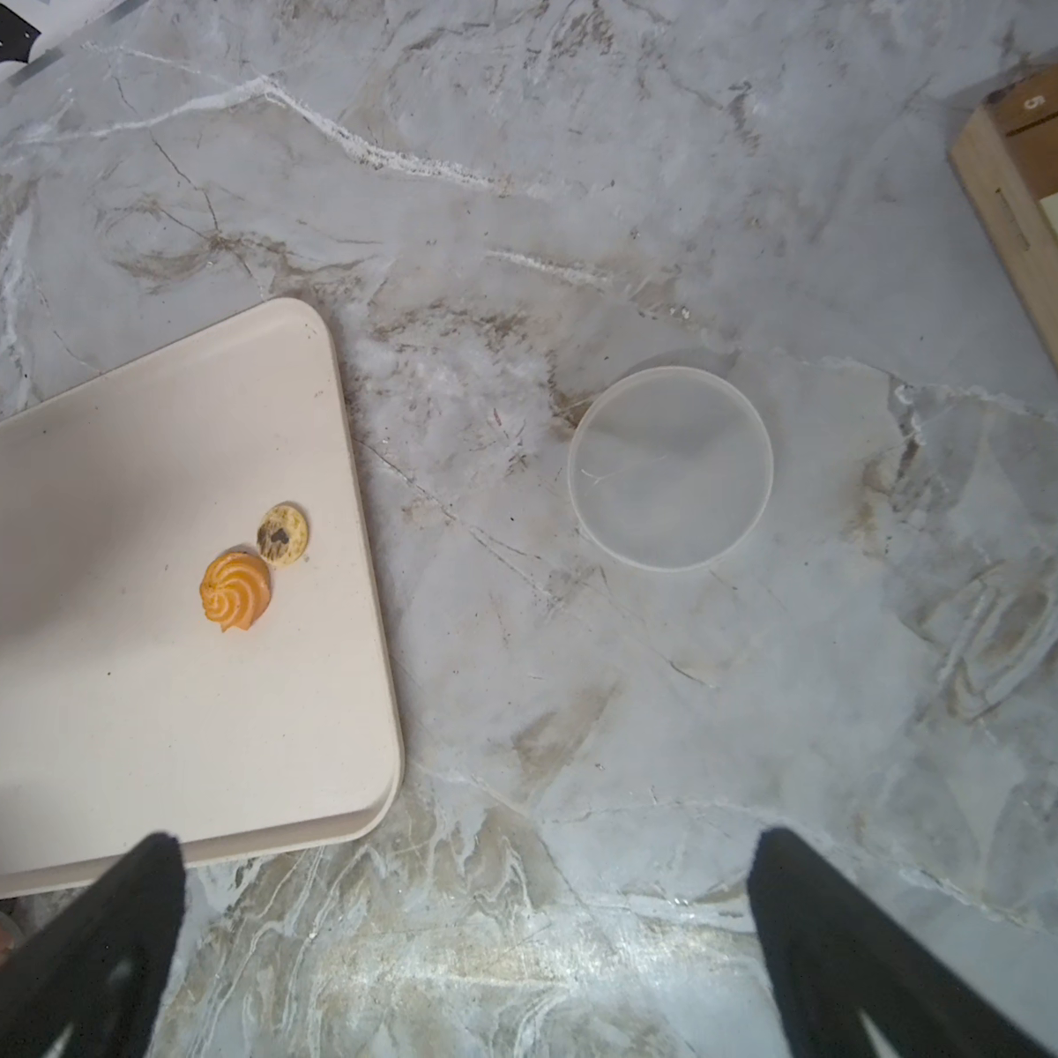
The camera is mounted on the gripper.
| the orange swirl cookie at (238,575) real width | 4.0 cm |
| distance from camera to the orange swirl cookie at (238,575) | 31.9 cm |
